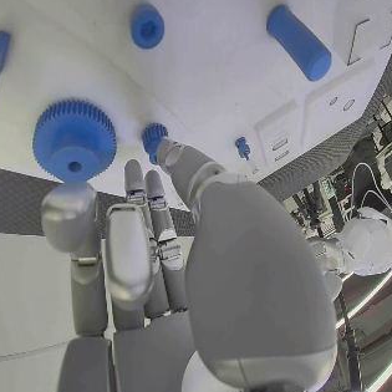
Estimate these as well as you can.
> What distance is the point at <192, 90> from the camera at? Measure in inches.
I'd estimate 4.6 in.
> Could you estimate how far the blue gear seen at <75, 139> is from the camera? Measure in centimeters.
Roughly 8.7 cm.
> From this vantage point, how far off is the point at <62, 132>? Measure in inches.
Somewhere near 3.3 in.
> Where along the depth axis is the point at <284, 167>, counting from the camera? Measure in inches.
12.7 in from the camera.
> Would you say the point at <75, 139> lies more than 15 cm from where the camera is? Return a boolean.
False
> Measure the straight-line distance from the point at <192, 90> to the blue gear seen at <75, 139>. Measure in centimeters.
Approximately 8.4 cm.
